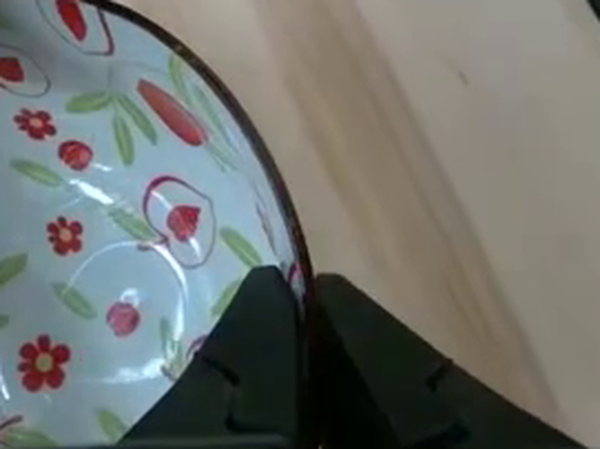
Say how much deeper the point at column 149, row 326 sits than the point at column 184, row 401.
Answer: Approximately 8.6 cm.
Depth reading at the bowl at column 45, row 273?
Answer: Approximately 15.4 cm.
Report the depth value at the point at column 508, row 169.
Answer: Approximately 24.4 cm.
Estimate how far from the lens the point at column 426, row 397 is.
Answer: Approximately 7.0 cm.
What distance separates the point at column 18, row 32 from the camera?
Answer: Approximately 12.7 cm.
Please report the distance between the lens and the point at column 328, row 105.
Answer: Approximately 25.6 cm.
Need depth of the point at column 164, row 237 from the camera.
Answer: Approximately 14.8 cm.
